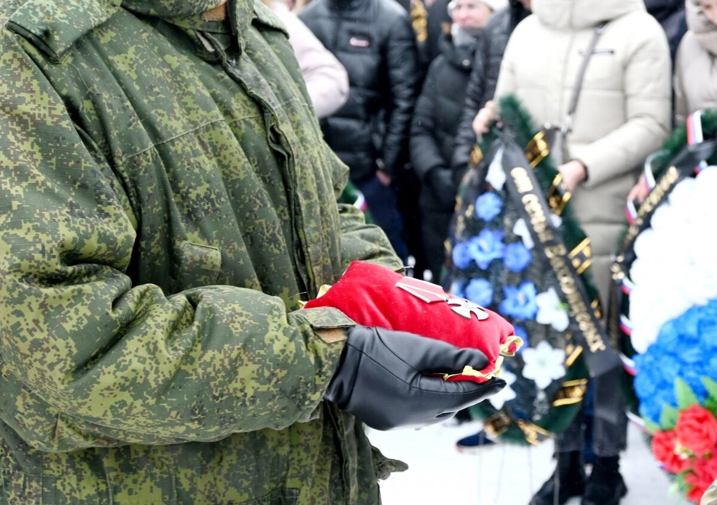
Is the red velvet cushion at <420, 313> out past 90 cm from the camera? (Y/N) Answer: Y
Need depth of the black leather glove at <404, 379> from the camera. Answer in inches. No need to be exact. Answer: 71 in from the camera.
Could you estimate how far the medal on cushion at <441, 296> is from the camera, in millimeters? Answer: 1893 mm.
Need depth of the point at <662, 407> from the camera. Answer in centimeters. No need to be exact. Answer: It's about 283 cm away.
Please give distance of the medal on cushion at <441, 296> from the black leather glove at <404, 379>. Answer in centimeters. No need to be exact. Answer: It comes to 15 cm.
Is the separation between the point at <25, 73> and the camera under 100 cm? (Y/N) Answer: N
